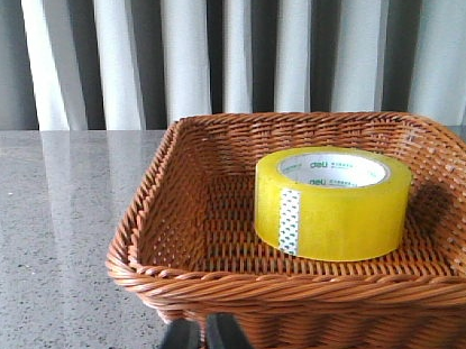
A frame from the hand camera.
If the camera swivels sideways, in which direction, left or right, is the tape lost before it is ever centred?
Left.
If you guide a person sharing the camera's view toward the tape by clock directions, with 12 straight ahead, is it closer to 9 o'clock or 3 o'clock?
3 o'clock.
